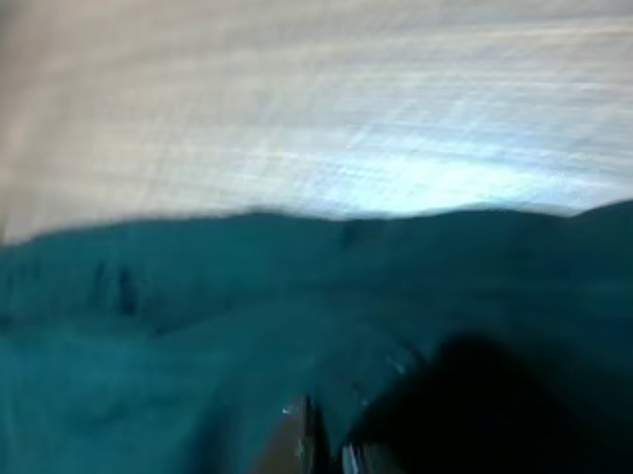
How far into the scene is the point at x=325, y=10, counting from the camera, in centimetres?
25.6 cm

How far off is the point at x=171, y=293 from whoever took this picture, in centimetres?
27.1 cm

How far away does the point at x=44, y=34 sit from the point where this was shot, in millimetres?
560 mm

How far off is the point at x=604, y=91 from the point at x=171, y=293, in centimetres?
18.5 cm

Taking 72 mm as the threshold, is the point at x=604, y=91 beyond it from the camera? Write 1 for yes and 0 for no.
1

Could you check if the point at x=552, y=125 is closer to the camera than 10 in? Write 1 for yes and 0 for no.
1

